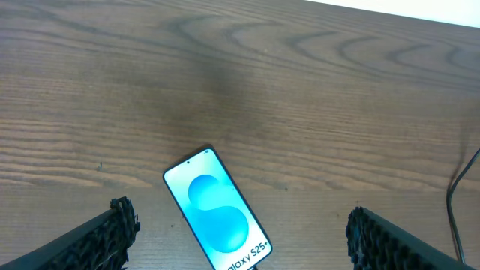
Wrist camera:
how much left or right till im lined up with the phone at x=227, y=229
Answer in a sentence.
In the left-right direction, the phone at x=227, y=229 is displaced from the claw by 0.017 m left.

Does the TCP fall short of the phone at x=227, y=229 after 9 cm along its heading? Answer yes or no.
yes

